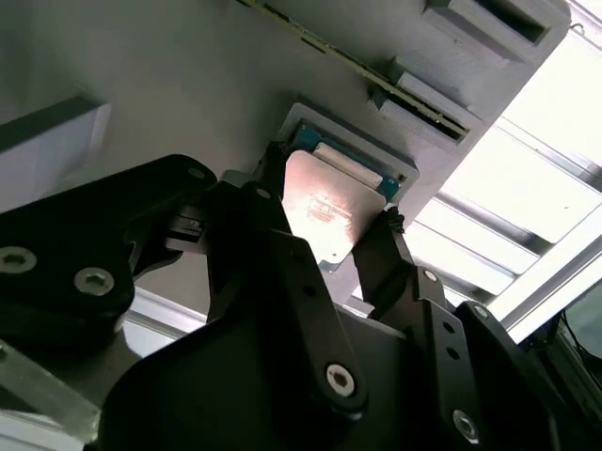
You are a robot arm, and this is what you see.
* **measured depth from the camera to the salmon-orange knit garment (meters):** salmon-orange knit garment not found
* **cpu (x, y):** <332, 215>
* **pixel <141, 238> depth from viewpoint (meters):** 0.09
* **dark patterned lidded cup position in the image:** not in this picture
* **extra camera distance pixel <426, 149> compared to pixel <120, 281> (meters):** 0.09
